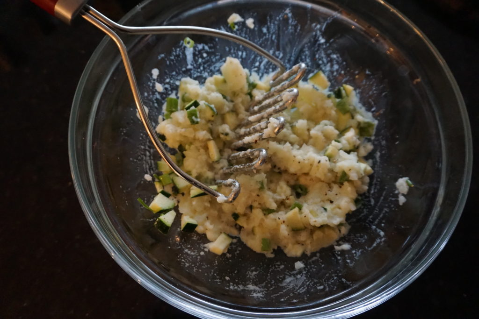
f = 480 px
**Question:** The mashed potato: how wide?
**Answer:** About 14.5 centimeters.

